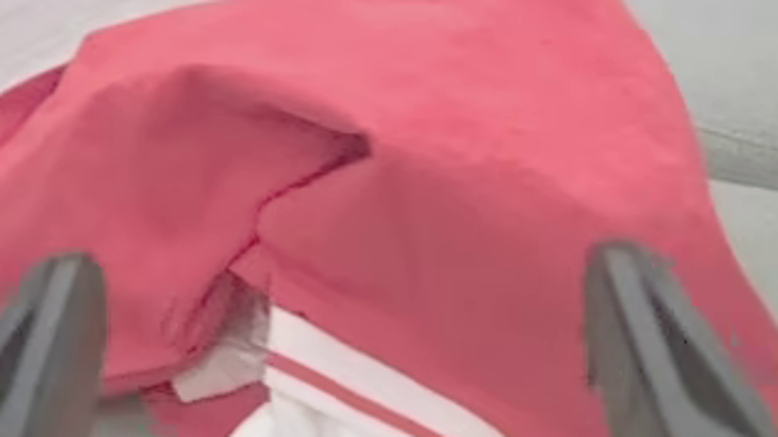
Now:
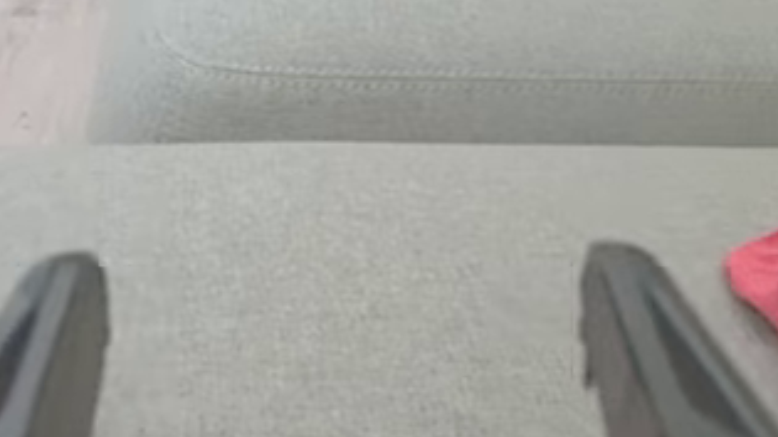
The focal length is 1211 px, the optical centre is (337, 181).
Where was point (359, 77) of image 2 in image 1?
out of view
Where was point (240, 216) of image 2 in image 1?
[739, 224]
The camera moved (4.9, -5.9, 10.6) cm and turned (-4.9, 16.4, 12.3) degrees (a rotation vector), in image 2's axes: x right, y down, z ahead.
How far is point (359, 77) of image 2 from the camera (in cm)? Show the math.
Same point in image 1: out of view, so can't triangulate
Depth by eye ≈ 64.8 cm
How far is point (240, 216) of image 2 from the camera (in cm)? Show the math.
Same point in image 1: (739, 224)
Lens distortion: small
Corrected for the turn = (739, 224) rotated by (4.9, -16.4, -12.3) degrees = (371, 74)
Disparity in y = 74 − 216 = -142 px
Pixels from centre = 74 − 181 = -107 px
Depth = (focal length × move down − pixels from centre × move ahead) / disparity = (1211 × (-5.9) − (-107) × 10.6) / (-142) = (-7144.9 − (-1134.2)) / (-142) = -6010.7 / (-142) = 42.3 cm
